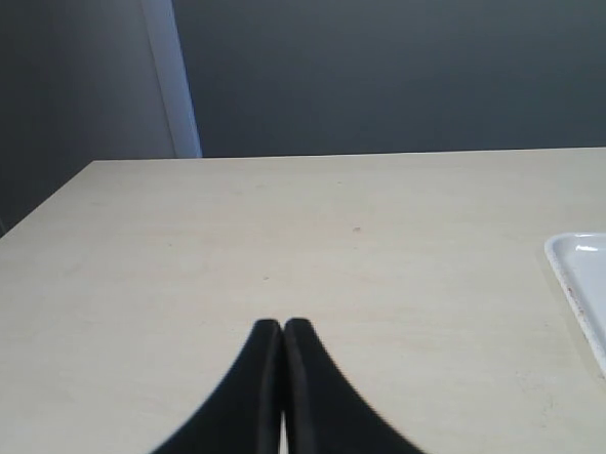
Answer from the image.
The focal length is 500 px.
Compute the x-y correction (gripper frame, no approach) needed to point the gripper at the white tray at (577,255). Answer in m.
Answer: right 0.265 metres, down 0.113 metres
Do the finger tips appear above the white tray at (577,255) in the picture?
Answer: no
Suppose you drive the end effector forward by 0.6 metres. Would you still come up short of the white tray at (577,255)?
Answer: no
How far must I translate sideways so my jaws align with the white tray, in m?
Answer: right 0.265 metres
